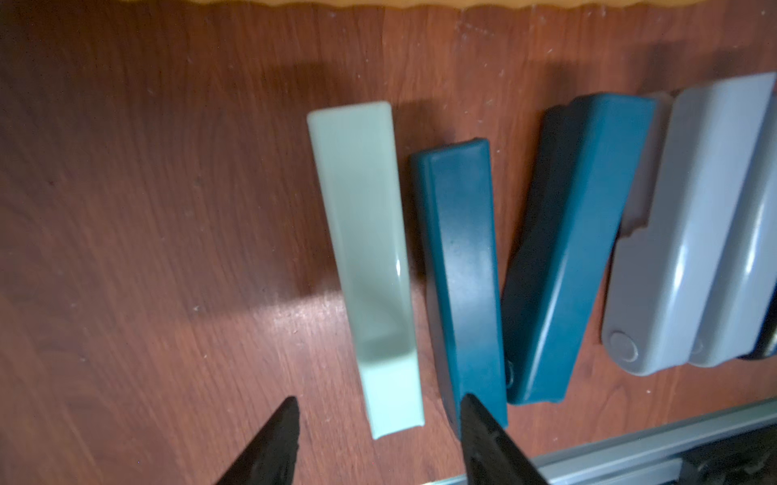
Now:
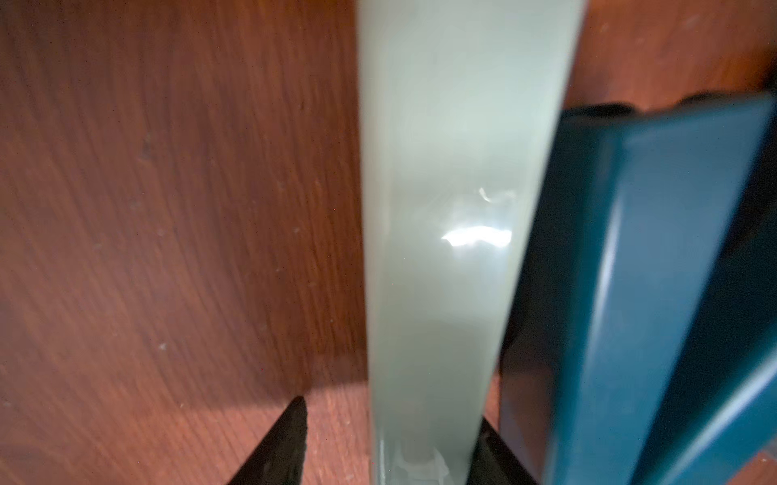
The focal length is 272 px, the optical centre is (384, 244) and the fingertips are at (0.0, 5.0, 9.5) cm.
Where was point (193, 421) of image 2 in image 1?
[213, 370]
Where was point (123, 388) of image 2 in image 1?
[165, 343]
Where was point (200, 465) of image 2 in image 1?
[215, 412]
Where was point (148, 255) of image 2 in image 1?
[193, 244]
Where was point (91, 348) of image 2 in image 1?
[148, 312]
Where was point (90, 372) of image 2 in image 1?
[145, 331]
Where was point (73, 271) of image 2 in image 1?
[144, 257]
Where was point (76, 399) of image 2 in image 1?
[132, 352]
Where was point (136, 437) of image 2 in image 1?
[170, 385]
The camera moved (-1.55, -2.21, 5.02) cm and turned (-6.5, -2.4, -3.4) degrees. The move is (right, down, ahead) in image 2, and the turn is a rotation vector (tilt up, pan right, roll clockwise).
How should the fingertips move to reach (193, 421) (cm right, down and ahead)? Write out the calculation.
Match in image 1: (213, 370)
Lens distortion: small
Without the rotation = (213, 370) rotated by (6.5, 2.4, 3.4) degrees = (229, 323)
Shift in y = 323 - 421 = -98 px
Pixels from centre = 323 - 244 = 79 px
Depth = (focal length * move down - pixels from centre * move ahead) / shift = (272 * (-2.21) - 79 * 5.02) / (-98) = (-601.12 - 396.58) / (-98) = -997.7 / (-98) = 10.2 cm
Right of the camera: about -7.2 cm
Down from the camera: about 6.2 cm
From the fingertips = (right, down, depth) - fingertips = (-7.2, 6.2, 10.2) - (0.0, 5.0, 9.5) = (-7.2, 1.2, 0.7) cm
If I closed now, would that point be between the fingertips? no
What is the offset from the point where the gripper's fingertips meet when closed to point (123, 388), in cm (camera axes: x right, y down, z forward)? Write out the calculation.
Match in image 1: (165, 343)
Lens distortion: small
Without the rotation = (165, 343) rotated by (6.5, 2.4, 3.4) degrees = (185, 295)
Shift in y = 295 - 388 = -93 px
Pixels from centre = 295 - 244 = 51 px
Depth = (focal length * move down - pixels from centre * move ahead) / shift = (272 * (-2.21) - 51 * 5.02) / (-93) = (-601.12 - 256.02) / (-93) = -857.14 / (-93) = 9.2 cm
Right of the camera: about -8.9 cm
Down from the camera: about 4.6 cm
From the fingertips = (right, down, depth) - fingertips = (-8.9, 4.6, 9.2) - (0.0, 5.0, 9.5) = (-8.9, -0.4, -0.3) cm
If I closed now, would that point be between the fingertips? no
